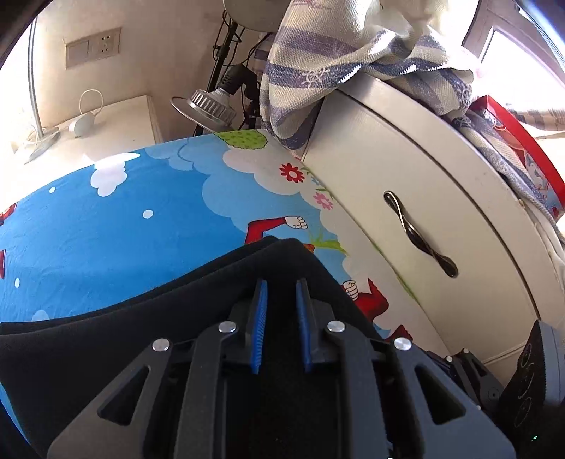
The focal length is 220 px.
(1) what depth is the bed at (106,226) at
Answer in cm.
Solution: about 17.7 centimeters
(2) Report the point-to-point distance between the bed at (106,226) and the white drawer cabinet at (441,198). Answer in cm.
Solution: about 35.2 centimeters
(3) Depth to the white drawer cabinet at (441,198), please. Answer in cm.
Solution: about 17.4 centimeters
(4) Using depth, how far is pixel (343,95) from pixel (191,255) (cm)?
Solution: about 25.6 centimeters
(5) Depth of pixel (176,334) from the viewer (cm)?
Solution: about 9.7 centimeters
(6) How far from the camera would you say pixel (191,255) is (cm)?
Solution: about 19.0 centimeters
